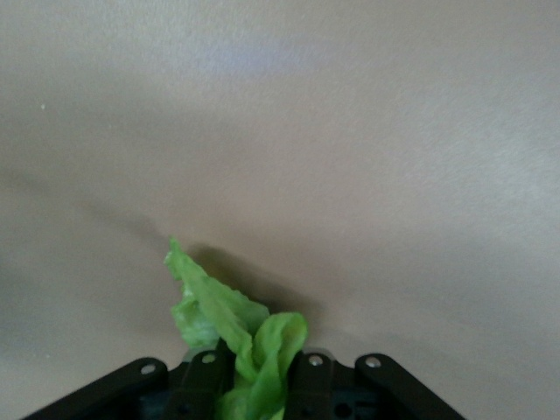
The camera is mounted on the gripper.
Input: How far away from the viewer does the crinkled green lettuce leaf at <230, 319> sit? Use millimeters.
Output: 128 millimeters from the camera.
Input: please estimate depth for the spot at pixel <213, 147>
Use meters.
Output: It's about 0.146 meters away.
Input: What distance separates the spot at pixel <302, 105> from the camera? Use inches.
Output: 5.6 inches.
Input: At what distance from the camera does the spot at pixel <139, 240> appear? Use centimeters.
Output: Looks like 15.5 centimeters.
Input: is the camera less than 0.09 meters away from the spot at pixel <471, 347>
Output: no
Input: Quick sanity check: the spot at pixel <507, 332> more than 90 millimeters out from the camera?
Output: yes
